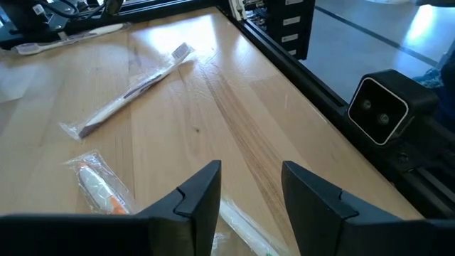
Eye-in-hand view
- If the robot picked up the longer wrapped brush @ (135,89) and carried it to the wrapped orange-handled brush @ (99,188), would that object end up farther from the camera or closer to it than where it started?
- Closer.
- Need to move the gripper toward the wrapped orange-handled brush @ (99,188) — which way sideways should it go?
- Left.
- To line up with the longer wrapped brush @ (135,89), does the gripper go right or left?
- Left.
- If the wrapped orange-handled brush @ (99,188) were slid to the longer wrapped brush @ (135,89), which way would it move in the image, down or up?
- Up.
